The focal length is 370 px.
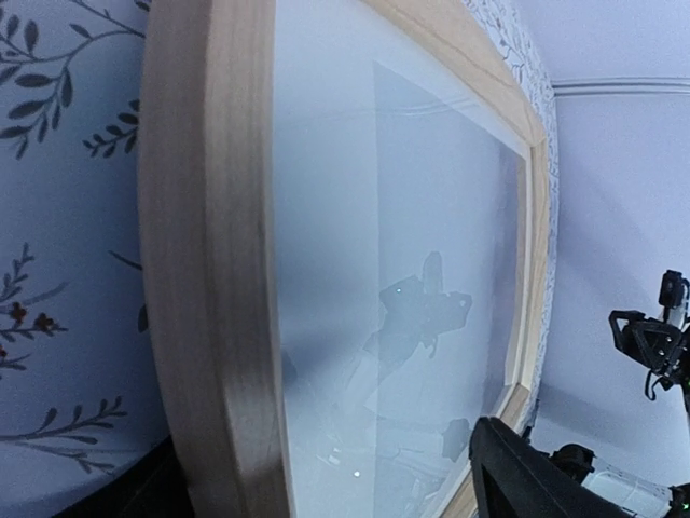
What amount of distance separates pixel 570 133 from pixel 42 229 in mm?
894

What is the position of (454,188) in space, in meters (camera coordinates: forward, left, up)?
(0.208, -0.066, 0.039)

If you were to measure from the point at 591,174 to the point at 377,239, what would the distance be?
76.2 cm

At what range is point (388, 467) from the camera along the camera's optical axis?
0.568ft

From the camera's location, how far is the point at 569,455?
1.672 ft

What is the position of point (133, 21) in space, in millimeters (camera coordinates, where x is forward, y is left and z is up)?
(70, 53, 59)

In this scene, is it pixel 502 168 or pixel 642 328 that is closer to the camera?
pixel 502 168

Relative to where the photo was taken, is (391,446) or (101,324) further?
(391,446)

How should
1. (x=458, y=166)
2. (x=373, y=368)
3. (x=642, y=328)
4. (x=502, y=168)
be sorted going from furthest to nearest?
(x=642, y=328) > (x=502, y=168) > (x=458, y=166) > (x=373, y=368)

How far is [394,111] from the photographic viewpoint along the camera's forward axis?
150mm

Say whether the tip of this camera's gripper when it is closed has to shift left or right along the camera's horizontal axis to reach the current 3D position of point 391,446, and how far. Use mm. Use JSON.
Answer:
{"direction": "right", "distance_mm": 26}

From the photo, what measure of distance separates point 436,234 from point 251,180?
0.137 meters

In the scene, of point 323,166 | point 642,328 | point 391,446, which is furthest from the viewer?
point 642,328

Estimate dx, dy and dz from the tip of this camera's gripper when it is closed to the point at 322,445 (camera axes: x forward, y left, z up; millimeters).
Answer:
(32, 7, -20)

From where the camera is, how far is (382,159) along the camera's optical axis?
5.72 inches

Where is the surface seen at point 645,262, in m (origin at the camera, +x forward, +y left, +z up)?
(0.594, -0.641, -0.019)

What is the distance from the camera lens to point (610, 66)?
1.762 feet

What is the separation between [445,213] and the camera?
199mm

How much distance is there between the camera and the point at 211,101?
2.45 inches

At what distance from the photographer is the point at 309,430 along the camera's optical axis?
119mm

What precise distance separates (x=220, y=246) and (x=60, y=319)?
0.143 ft

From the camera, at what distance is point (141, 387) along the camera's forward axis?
8.1 cm

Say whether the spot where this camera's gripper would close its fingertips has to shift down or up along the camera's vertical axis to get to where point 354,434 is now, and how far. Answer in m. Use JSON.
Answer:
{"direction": "down", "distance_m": 0.025}

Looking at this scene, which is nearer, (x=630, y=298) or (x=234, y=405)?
(x=234, y=405)

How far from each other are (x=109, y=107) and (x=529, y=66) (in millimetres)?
539

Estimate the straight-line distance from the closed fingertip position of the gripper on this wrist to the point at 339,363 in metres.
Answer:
0.040
